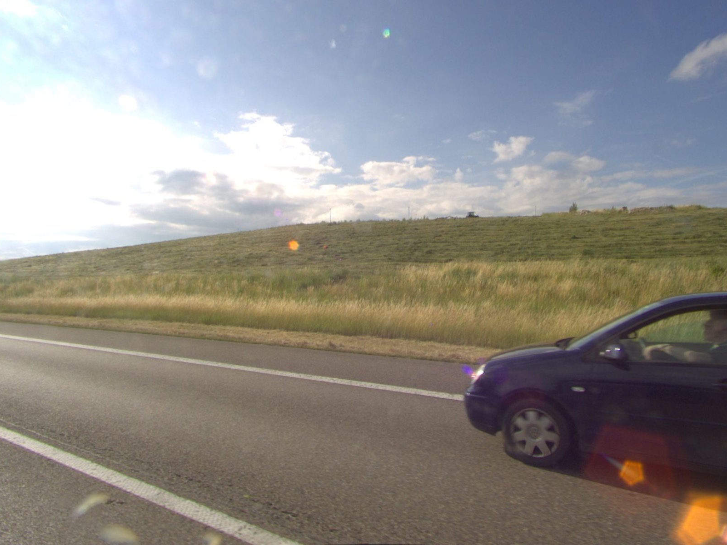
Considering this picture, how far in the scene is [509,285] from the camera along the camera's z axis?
83.2 feet

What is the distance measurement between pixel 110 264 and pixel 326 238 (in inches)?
1341

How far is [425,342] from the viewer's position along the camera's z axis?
1266 cm

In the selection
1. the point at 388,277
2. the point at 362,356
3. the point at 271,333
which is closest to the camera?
the point at 362,356

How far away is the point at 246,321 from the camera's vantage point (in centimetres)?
1726

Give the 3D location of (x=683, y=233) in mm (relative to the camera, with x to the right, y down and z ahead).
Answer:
(29463, -3465, 40454)

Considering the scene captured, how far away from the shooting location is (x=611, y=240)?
1630 inches

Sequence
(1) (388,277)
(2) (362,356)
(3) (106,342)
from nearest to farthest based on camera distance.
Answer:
(2) (362,356)
(3) (106,342)
(1) (388,277)

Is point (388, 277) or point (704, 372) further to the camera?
point (388, 277)

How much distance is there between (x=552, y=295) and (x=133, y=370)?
59.0ft

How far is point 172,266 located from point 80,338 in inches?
1917

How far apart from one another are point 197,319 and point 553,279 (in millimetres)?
19527

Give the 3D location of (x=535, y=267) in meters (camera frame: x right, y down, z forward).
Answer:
(13.03, -0.39, 33.53)

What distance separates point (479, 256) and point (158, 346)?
3427cm

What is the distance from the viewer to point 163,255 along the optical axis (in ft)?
252

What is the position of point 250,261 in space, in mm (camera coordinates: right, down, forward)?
(-13931, -1307, 55218)

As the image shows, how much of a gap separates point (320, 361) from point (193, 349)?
359 centimetres

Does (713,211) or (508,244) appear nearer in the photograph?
(508,244)

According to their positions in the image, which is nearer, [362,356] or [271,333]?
[362,356]

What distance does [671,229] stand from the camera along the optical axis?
147 feet

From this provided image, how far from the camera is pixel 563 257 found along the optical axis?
1416 inches

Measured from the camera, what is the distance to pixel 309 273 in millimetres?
36608

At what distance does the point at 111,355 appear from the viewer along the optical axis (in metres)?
9.75
